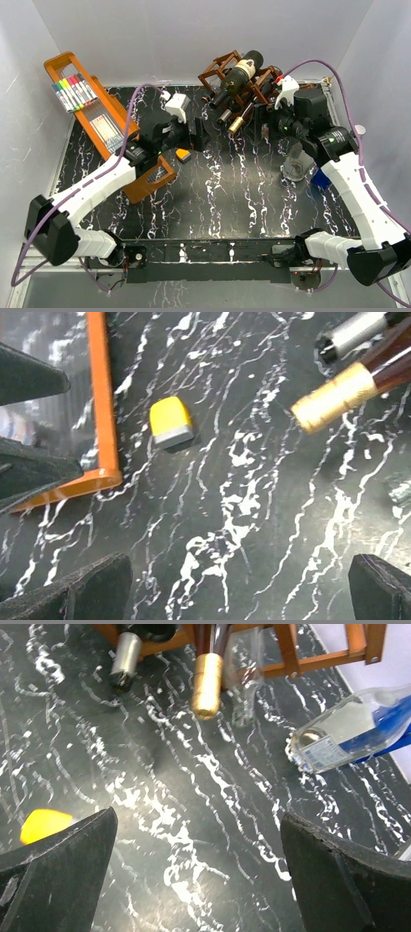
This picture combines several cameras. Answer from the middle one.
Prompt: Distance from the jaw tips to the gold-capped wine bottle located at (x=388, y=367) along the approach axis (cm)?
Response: Still 18.9 centimetres.

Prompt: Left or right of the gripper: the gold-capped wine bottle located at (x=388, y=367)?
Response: Hmm, right.

